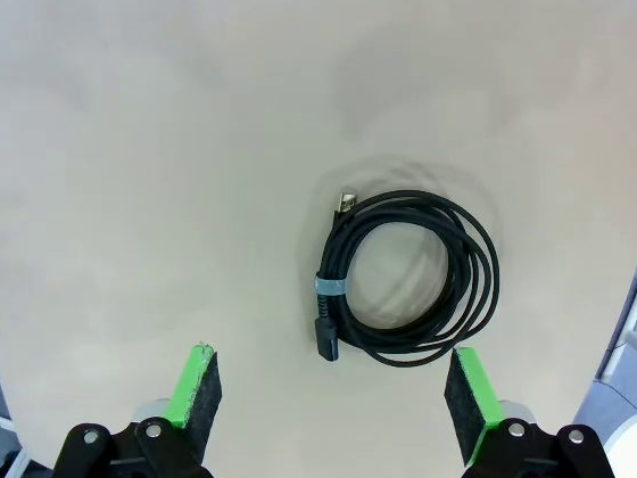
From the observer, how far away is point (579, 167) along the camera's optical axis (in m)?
0.285

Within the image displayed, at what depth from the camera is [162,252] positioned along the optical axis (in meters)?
0.273

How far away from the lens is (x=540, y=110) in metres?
0.269

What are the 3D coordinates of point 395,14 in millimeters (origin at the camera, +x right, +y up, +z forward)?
(50, 149, 241)

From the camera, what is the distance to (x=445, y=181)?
0.278 meters

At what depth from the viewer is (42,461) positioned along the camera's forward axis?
324 mm

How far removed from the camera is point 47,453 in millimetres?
321

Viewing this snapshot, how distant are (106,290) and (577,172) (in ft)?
1.244

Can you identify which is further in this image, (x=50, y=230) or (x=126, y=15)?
(x=50, y=230)

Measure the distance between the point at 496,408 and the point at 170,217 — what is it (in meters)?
0.233

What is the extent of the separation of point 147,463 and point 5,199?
0.271m

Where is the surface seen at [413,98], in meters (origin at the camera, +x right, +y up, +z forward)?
(0.063, 0.094, 0.260)

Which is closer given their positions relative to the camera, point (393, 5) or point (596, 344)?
point (393, 5)

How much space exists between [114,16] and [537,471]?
1.032 ft

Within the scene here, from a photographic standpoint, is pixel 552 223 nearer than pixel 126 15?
No

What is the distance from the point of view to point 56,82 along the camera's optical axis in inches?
9.05

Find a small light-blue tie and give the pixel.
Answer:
[329,288]

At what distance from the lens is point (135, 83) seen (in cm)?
23.8
